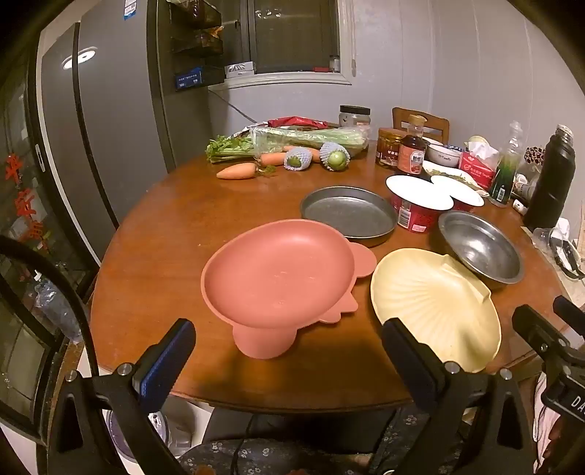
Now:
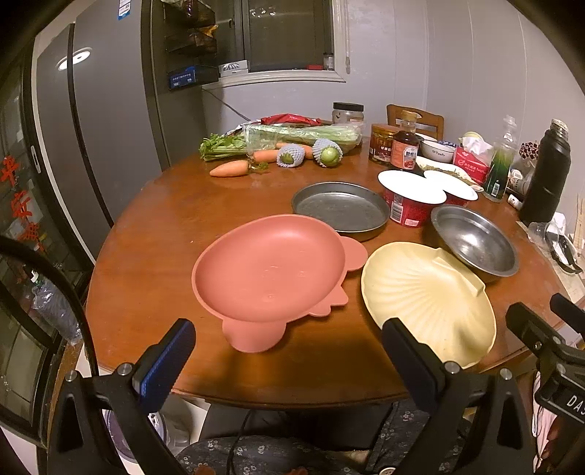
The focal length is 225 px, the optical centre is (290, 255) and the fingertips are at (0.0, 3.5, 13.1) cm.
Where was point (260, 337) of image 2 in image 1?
[271, 344]
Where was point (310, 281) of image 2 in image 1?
[320, 287]
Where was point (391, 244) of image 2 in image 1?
[399, 251]
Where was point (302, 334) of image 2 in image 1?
[310, 340]
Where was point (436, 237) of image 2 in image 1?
[443, 244]
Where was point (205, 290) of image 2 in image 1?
[215, 295]
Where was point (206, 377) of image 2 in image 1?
[210, 382]
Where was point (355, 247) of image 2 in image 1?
[364, 253]
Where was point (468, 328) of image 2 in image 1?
[474, 335]
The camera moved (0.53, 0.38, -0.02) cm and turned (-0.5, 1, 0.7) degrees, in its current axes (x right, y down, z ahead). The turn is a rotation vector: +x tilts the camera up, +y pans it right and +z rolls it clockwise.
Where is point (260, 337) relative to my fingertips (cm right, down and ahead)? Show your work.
Same point in image 1: (271, 344)
Lens distortion: small
Without the rotation = (271, 344) rotated by (0.5, -1, -0.7) degrees = (268, 342)
Disparity in x = 268 - 260 = 8 px, too small to triangulate
Depth ≈ 15.2 cm
Right of the camera ≈ -2.1 cm
Down from the camera ≈ 5.9 cm
From the fingertips = (right, down, depth) - fingertips = (-2.1, 5.9, 15.2) - (0.0, 3.5, 13.1) = (-2.1, 2.4, 2.1) cm
Between the fingers? no
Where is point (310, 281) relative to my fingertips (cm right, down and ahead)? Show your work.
Same point in image 1: (320, 287)
Lens distortion: small
Without the rotation = (320, 287) rotated by (0.5, -1, -0.7) degrees = (316, 285)
Disparity in x = 316 - 310 = 6 px, too small to triangulate
Depth ≈ 21.8 cm
Right of the camera = (x - centre x) * depth / focal length = (310 - 290) * 21.8 / 225 = 1.9 cm
Down from the camera = (y - centre y) * depth / focal length = (281 - 255) * 21.8 / 225 = 2.5 cm
From the fingertips = (right, down, depth) - fingertips = (1.9, 2.5, 21.8) - (0.0, 3.5, 13.1) = (1.9, -1.0, 8.7) cm
Between the fingers? no
